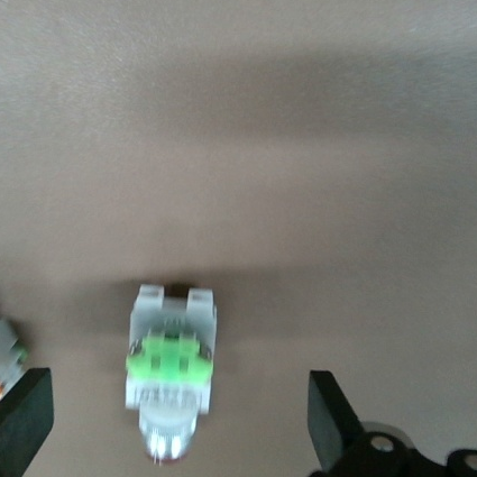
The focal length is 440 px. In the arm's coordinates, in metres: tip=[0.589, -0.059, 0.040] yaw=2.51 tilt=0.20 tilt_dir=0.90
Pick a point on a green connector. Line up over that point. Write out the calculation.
Green connector: at (167, 359)
Where the gripper would land: (183, 365)
Error right in the picture ≈ -0.006 m
Error up in the picture ≈ 0.003 m
Picture right, in the arm's axes = (cos(yaw), sin(yaw)) = (cos(2.51), sin(2.51)) = (-0.807, 0.590)
Picture up, in the arm's axes = (-sin(yaw), cos(yaw)) = (-0.590, -0.807)
Move = error right * picture right + error up * picture up = -0.006 * (-0.807, 0.590) + 0.003 * (-0.590, -0.807) = (0.003, -0.006) m
Target = tip + move = (0.589, -0.059) + (0.003, -0.006) = (0.592, -0.065) m
Length of the move = sqrt(0.003^2 + (-0.006)^2) = 0.007 m
Lined up already (within 0.02 m)? 0.007 < 0.02, so yes
